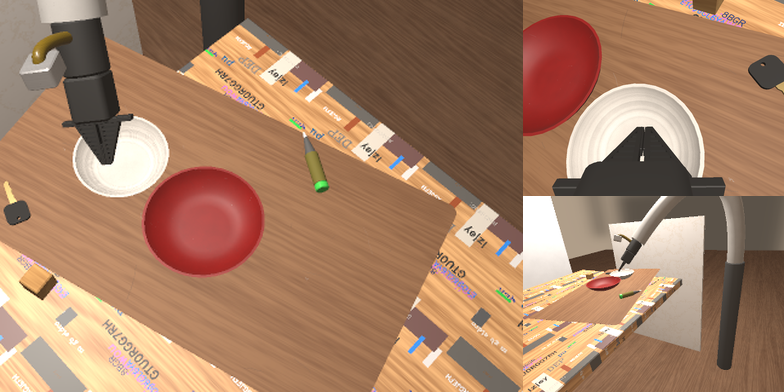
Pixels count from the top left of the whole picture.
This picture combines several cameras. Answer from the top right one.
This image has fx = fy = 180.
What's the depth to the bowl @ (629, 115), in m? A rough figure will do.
Somewhere near 0.17 m.
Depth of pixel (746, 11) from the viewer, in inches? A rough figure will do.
The camera is 7 in from pixel (746, 11).
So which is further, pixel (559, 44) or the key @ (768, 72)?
Pixel (559, 44) is deeper.
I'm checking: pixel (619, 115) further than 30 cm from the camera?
No.
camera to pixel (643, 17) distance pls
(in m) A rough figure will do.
Looks like 0.22 m.
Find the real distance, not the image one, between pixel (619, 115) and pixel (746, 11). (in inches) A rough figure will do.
It's about 7 in.
